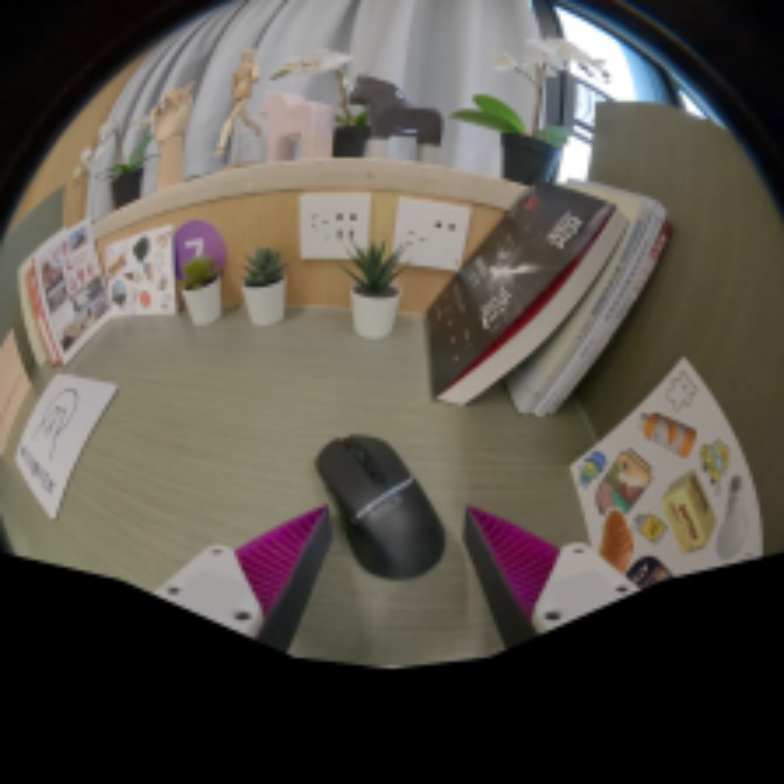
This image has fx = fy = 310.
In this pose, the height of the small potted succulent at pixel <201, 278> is 3 inches.
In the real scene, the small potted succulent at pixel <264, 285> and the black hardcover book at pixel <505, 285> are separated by 11 inches, point to point.
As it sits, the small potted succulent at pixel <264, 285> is 3 inches tall.
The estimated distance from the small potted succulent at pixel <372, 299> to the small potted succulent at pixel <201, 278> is 9 inches.
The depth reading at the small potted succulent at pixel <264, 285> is 13 inches.
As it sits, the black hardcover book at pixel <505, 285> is 8 inches tall.
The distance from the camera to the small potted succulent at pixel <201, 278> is 13 inches.
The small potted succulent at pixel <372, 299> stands 4 inches high.
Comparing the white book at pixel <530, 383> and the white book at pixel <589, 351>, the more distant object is the white book at pixel <530, 383>.
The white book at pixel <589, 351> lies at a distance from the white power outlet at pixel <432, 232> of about 9 inches.
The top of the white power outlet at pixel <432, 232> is 6 inches above the table.
